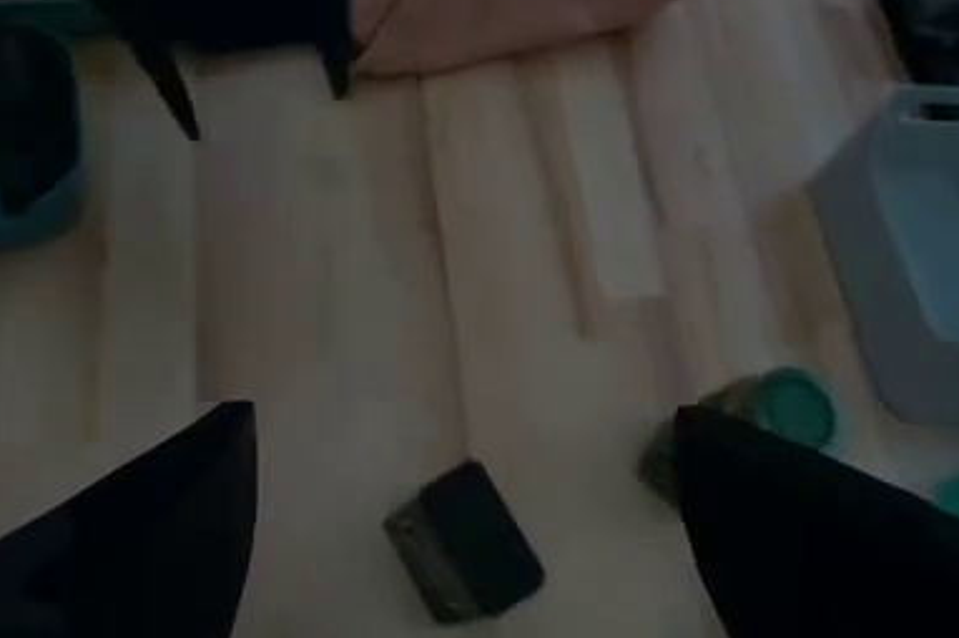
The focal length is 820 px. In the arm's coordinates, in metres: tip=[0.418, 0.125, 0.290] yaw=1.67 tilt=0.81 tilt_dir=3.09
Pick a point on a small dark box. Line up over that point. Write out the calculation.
Small dark box: at (455, 533)
Going straight down, the gripper lands at: (327, 605)
Error right in the picture ≈ 0.044 m
Error up in the picture ≈ 0.022 m
Picture right, in the arm's axes = (cos(yaw), sin(yaw)) = (cos(1.67), sin(1.67)) = (-0.099, 0.995)
Picture up, in the arm's axes = (-sin(yaw), cos(yaw)) = (-0.995, -0.099)
Move = error right * picture right + error up * picture up = 0.044 * (-0.099, 0.995) + 0.022 * (-0.995, -0.099) = (-0.026, 0.042) m
Target = tip + move = (0.418, 0.125) + (-0.026, 0.042) = (0.392, 0.167) m
Distance to move = sqrt((-0.026)^2 + 0.042^2) = 0.049 m
Lined up before moving (within 0.02 m)? 0.049 >= 0.02, so no
